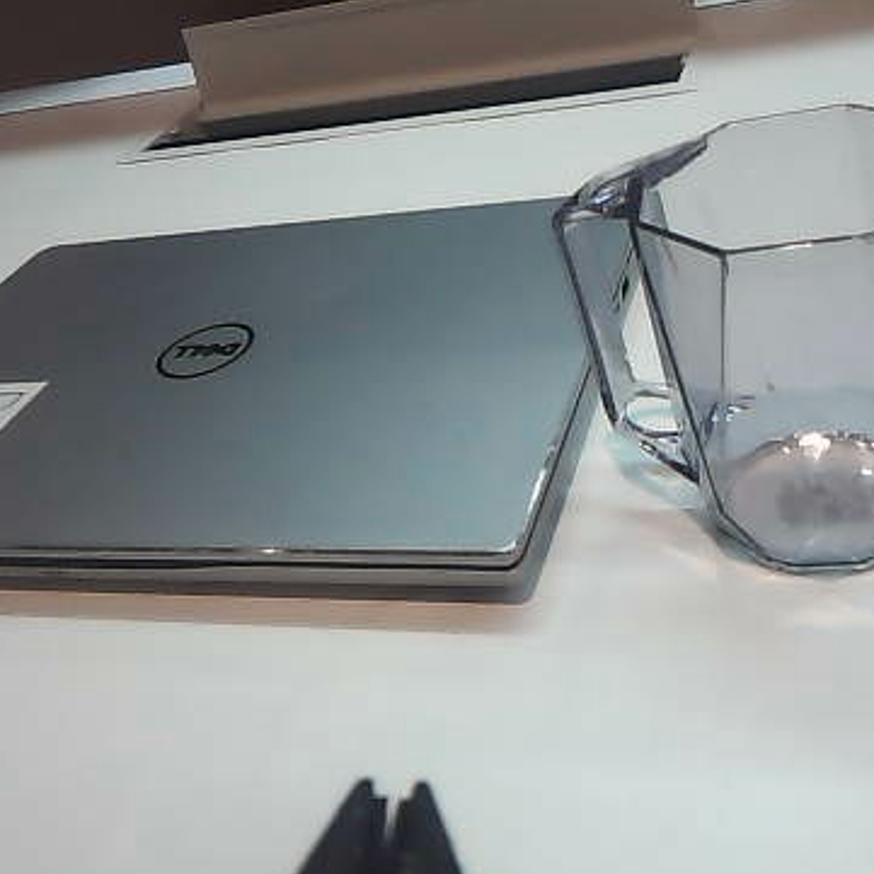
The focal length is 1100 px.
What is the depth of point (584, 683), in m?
0.279
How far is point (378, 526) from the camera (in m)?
0.321
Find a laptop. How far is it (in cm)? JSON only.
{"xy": [243, 388], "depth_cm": 40.5}
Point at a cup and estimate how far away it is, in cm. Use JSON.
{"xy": [812, 342], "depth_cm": 25.2}
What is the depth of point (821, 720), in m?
0.254
